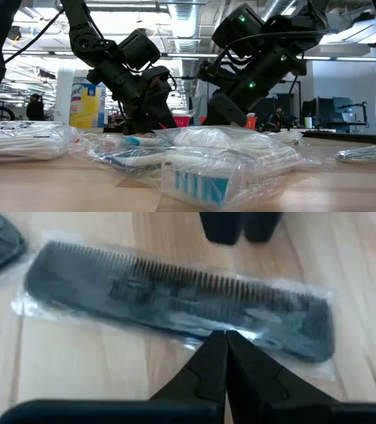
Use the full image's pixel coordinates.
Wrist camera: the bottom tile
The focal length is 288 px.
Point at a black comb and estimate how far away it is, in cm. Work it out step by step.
Location: (179, 301)
Opposite edges: (30, 266), (333, 331)
Size in pixels = √((333 - 30)² + (331 - 266)²) = 310 px
True size ≈ 12.8 cm
Depth = focal length · true size / size in pixels = 288 · 12.8 / 310 = 11.9 cm
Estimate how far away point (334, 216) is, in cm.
15.5
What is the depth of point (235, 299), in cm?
12.2
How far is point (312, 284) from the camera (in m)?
0.133
